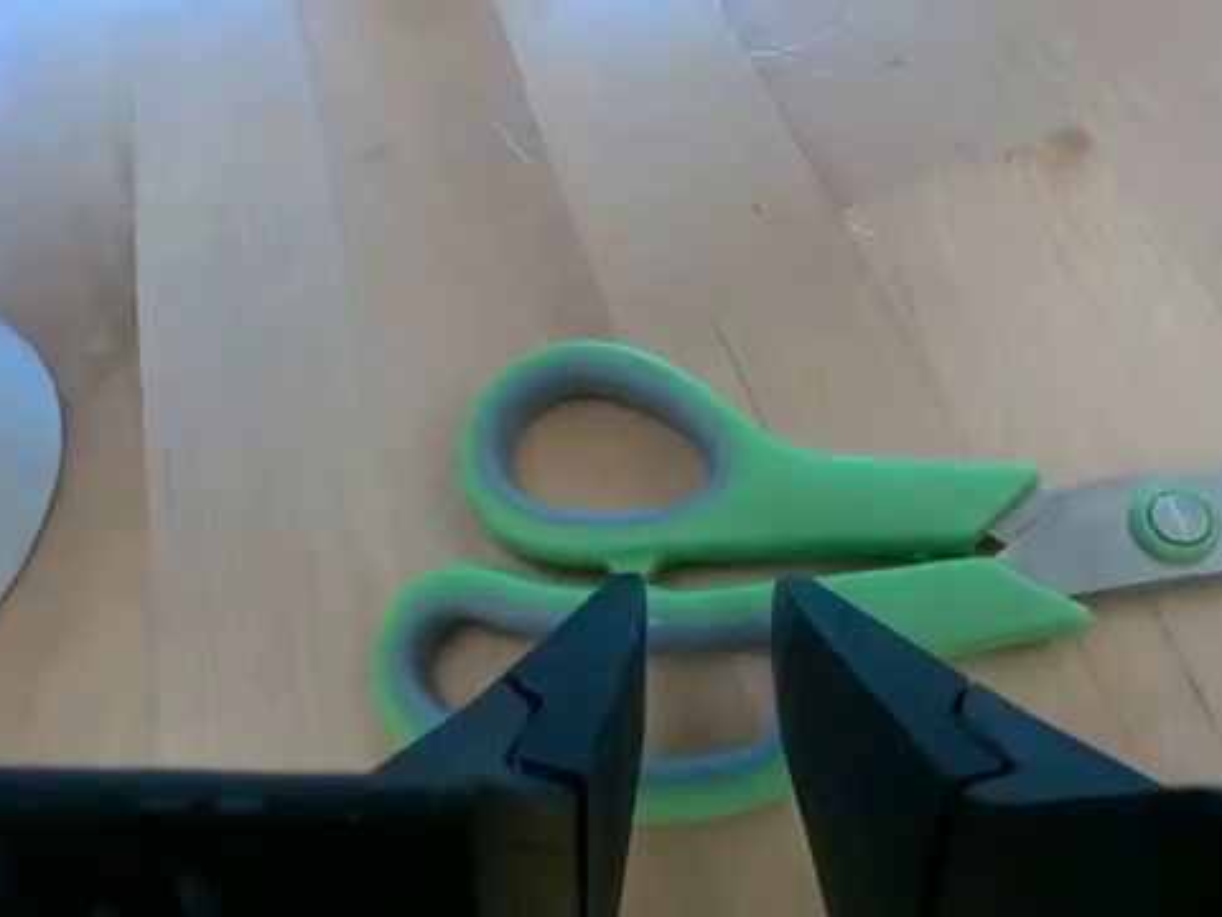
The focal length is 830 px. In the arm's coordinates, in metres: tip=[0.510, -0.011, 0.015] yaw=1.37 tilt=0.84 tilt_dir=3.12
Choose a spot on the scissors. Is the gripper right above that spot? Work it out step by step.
Scissors: pixel (994, 546)
Where the gripper would land: (724, 638)
Error right in the image ≈ 0.041 m
Error up in the image ≈ 0.011 m
Image right, in the arm's axes = (cos(yaw), sin(yaw)) = (cos(1.37), sin(1.37)) = (0.199, 0.980)
Image up, in the arm's axes = (-sin(yaw), cos(yaw)) = (-0.980, 0.199)
Move = error right * image right + error up * image up = 0.041 * (0.199, 0.980) + 0.011 * (-0.980, 0.199) = (-0.003, 0.042) m
Target = tip + move = (0.510, -0.011) + (-0.003, 0.042) = (0.507, 0.031) m
Distance to move = sqrt((-0.003)^2 + 0.042^2) = 0.042 m
Lined up (within 0.02 m)? 0.042 >= 0.02, so no
